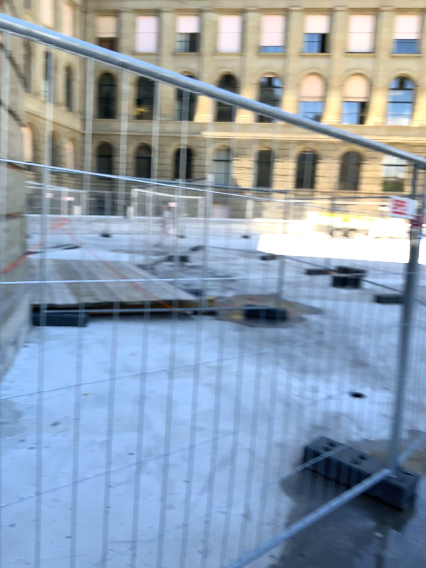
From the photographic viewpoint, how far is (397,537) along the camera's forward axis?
2.51 meters

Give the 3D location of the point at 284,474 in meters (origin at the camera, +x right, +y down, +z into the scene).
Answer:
(0.44, 1.21, 3.01)

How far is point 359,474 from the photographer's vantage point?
2959 mm

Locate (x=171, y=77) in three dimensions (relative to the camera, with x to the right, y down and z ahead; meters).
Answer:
(-0.12, -0.57, 1.34)

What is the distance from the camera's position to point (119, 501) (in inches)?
103

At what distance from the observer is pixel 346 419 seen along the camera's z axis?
12.4ft

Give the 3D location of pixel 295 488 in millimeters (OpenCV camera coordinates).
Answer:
(490, 1243, 2887)

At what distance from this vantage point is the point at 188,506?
8.64ft

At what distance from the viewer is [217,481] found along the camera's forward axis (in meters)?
2.87

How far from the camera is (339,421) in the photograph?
3.73m

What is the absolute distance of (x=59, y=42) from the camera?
1151mm

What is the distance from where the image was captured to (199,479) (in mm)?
2877

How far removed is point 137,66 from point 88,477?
7.73ft

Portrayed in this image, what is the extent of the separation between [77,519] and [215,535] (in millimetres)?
713
